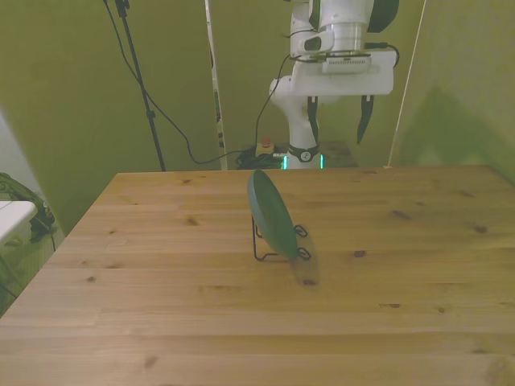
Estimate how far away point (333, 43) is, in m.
0.572
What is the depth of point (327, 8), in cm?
57.0
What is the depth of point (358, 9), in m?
0.554
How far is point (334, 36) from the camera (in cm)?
56.9
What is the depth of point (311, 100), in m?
0.638
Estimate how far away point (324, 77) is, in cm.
61.4
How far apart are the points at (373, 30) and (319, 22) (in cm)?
12.5
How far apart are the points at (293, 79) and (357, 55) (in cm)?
12.9
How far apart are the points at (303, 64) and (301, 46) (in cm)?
3.4
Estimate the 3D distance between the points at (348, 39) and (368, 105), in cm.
13.4
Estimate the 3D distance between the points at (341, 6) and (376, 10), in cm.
11.8
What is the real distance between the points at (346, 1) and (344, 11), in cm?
1.6
